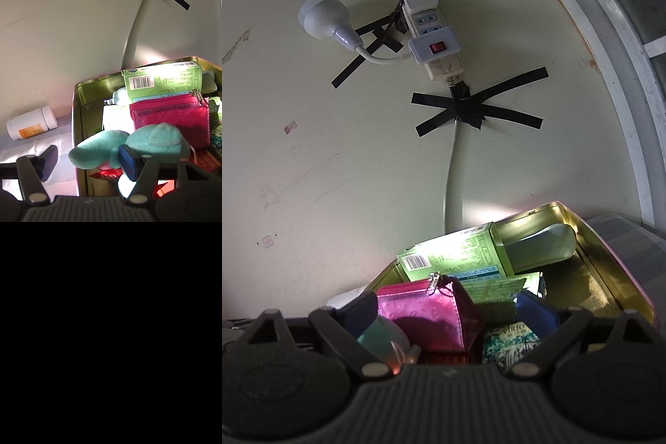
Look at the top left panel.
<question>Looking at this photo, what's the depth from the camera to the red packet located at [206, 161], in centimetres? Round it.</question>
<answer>16 cm.</answer>
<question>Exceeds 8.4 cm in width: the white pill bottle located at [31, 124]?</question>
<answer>No.</answer>
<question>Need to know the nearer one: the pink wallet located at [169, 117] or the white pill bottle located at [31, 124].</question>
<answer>The pink wallet.</answer>
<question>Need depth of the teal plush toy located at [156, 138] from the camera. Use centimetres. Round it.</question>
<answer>12 cm.</answer>
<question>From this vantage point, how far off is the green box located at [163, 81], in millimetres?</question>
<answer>229 mm.</answer>
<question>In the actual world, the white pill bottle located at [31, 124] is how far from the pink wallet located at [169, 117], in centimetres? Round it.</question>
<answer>26 cm.</answer>
